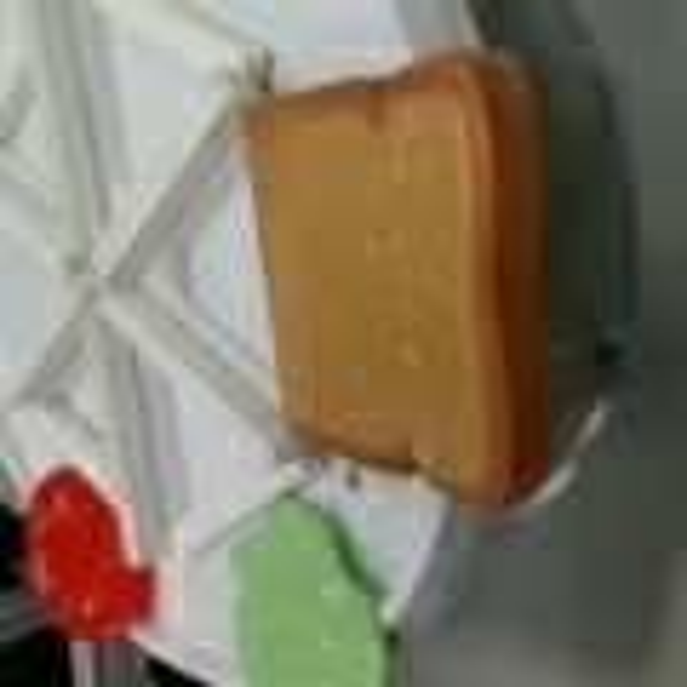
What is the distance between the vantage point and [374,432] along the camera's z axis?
0.610ft

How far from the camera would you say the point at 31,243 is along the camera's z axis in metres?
0.28

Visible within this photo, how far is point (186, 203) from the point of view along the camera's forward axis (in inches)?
9.16

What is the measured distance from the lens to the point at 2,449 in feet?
1.17

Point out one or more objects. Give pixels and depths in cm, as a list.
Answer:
- brown toast square (403, 271): 16.7 cm
- red disc (77, 552): 32.4 cm
- green leaf (306, 603): 23.9 cm

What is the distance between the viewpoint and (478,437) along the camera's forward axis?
0.16 metres

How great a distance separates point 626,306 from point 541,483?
105 millimetres

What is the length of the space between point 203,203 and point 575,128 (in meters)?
0.11

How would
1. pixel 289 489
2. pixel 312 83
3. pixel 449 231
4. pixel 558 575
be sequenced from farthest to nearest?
pixel 558 575
pixel 289 489
pixel 312 83
pixel 449 231

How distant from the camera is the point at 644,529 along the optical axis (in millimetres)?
271

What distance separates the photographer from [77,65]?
0.25 meters

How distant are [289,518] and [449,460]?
88 mm

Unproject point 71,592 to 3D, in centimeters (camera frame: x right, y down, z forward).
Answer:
(-11.1, 8.2, 32.5)

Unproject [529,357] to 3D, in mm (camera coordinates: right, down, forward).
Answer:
(28, -2, 154)

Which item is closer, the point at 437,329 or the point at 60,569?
the point at 437,329

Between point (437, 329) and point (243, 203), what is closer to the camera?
point (437, 329)

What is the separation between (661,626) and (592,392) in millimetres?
78

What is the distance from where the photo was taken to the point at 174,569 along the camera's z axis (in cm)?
30.2
